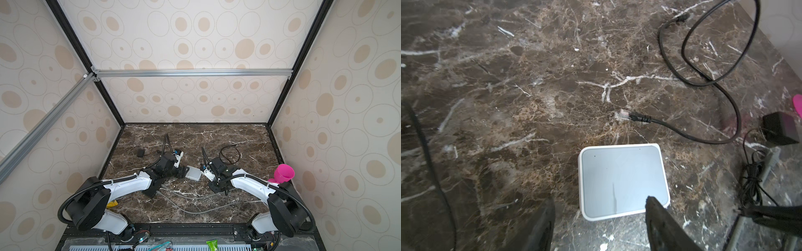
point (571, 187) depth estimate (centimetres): 16.3
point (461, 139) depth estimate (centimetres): 15.3
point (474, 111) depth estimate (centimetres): 16.5
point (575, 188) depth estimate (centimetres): 16.4
